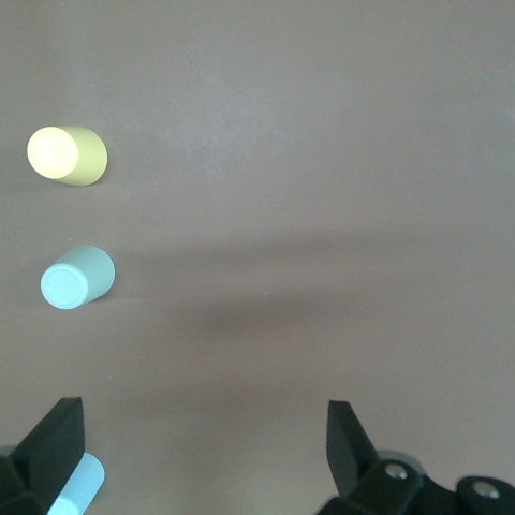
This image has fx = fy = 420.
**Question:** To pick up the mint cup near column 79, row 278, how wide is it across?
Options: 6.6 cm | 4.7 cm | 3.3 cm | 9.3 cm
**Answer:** 6.6 cm

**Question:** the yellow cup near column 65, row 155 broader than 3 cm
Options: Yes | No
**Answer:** Yes

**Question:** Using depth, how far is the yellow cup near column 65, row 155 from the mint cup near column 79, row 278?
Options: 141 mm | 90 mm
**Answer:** 141 mm

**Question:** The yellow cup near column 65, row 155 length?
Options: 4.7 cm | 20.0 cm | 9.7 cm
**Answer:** 9.7 cm

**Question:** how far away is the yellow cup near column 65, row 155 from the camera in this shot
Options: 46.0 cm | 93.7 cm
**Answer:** 46.0 cm

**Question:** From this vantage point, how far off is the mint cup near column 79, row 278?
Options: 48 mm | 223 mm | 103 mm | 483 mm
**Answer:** 483 mm

